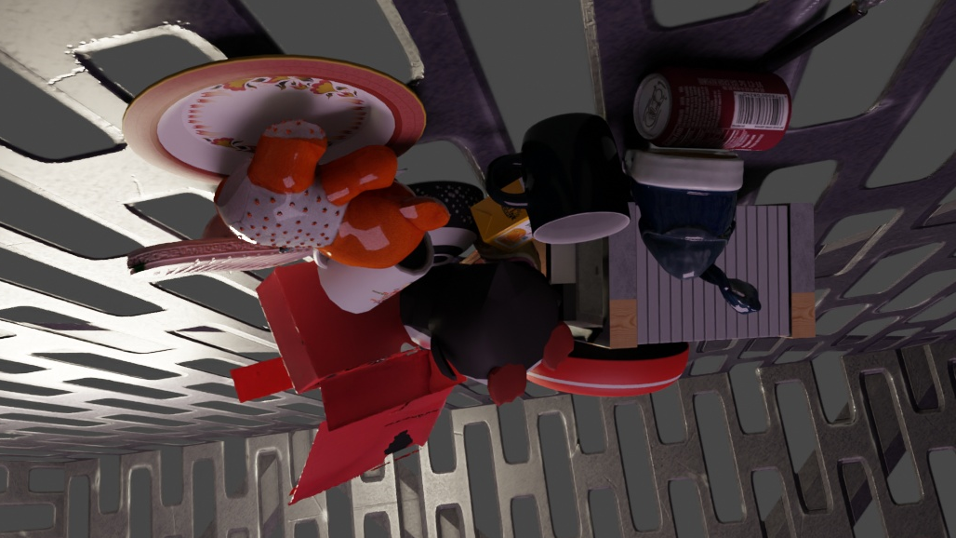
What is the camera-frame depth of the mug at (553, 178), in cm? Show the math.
Edge pixels: (485, 182), (628, 182)
Real span across the line of sight ≈ 12.5 cm
Span in pixels = 628 - 485 = 143 px
Focal length ≈ 850 px
Distance from the camera = focal length · real span / span in pixels = 850 · 12.5 / 143 = 74.3 cm
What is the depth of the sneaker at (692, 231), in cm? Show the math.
Edge pixels: (735, 155), (735, 311)
Real span across the line of sight ≈ 13.5 cm
Span in pixels = 311 - 155 = 156 px
Distance from the camera = focal length · real span / span in pixels = 850 · 13.5 / 156 = 73.6 cm
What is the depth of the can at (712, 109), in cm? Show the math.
Edge pixels: (633, 106), (791, 113)
Real span across the line of sight ≈ 12.6 cm
Span in pixels = √((791 - 633)² + (113 - 106)²) = 158 px
Distance from the camera = focal length · real span / span in pixels = 850 · 12.6 / 158 = 67.8 cm
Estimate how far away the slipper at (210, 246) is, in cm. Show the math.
Edge pixels: (128, 269), (312, 250)
Real span across the line of sight ≈ 18.2 cm
Span in pixels = √((312 - 128)² + (269 - 250)²) = 185 px
Distance from the camera = focal length · real span / span in pixels = 850 · 18.2 / 185 = 83.6 cm
